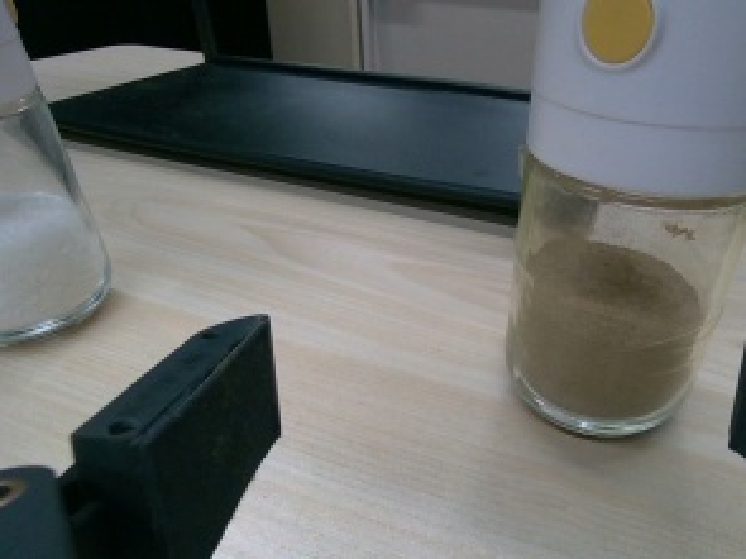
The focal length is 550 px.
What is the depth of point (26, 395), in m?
0.177
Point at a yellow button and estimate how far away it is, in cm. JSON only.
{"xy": [618, 44], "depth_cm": 10.4}
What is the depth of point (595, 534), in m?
0.142
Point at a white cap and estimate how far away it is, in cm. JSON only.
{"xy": [671, 82], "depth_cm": 10.4}
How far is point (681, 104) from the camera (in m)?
0.106
